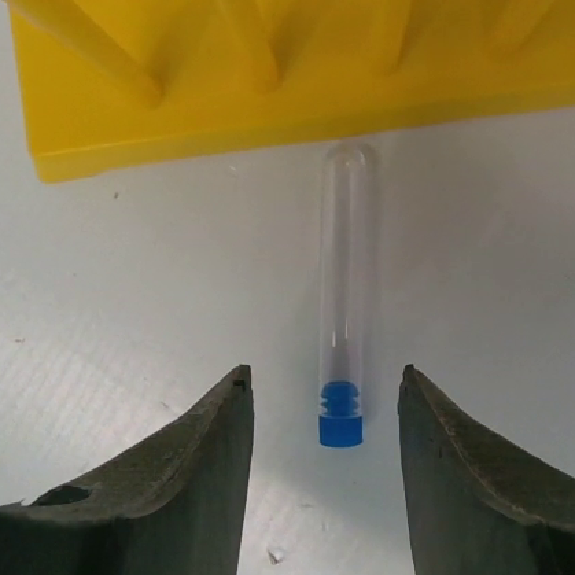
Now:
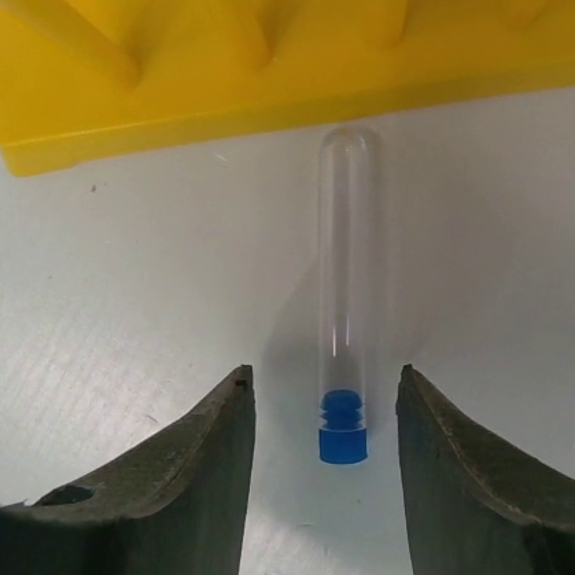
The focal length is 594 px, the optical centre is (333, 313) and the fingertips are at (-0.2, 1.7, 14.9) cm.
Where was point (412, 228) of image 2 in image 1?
[406, 234]
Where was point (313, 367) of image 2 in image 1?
[314, 359]
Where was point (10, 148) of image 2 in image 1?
[42, 158]
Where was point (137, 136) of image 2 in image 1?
[158, 148]
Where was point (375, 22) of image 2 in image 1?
[374, 52]
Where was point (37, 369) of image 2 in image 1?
[61, 360]
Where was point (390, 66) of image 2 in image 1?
[387, 90]
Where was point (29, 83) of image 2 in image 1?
[62, 99]
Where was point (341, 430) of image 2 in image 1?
[339, 416]
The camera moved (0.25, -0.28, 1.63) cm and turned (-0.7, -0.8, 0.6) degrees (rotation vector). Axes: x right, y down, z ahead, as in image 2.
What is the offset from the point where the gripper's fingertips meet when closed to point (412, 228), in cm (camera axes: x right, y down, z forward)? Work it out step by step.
Same point in image 1: (406, 234)
Lens distortion: small
Corrected for the turn = (406, 234) rotated by (0.7, 0.8, -0.6) degrees = (414, 226)
Disparity in x = 414 − 412 = 2 px, too small to triangulate
Depth by eye ≈ 15.5 cm
Right of the camera = (x − centre x) × depth ÷ focal length = (412 − 333) × 15.5 ÷ 594 = 2.1 cm
Down from the camera = (y − centre y) × depth ÷ focal length = (228 − 313) × 15.5 ÷ 594 = -2.2 cm
Offset = (right, down, depth) − fingertips = (2.1, -2.2, 15.5) − (-0.2, 1.7, 14.9) = (2.3, -3.9, 0.6) cm
Between the fingers? no
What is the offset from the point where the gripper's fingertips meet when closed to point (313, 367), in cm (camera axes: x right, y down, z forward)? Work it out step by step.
Same point in image 1: (314, 359)
Lens distortion: small
Corrected for the turn = (314, 359) rotated by (0.7, 0.8, -0.6) degrees = (323, 352)
Disparity in y = 352 − 367 = -15 px
Pixels from centre = 352 − 313 = 39 px
Depth = (focal length × move down − pixels from centre × move ahead) ÷ disparity = (594 × (-0.28) − 39 × 1.63) ÷ (-15) = (-166.32 − 63.57) ÷ (-15) = -229.89 ÷ (-15) = 15.3 cm
Right of the camera = (x − centre x) × depth ÷ focal length = (313 − 333) × 15.3 ÷ 594 = -0.5 cm
Down from the camera = (y − centre y) × depth ÷ focal length = (367 − 313) × 15.3 ÷ 594 = 1.4 cm
Offset = (right, down, depth) − fingertips = (-0.5, 1.4, 15.3) − (-0.2, 1.7, 14.9) = (-0.3, -0.3, 0.4) cm
Between the fingers? yes
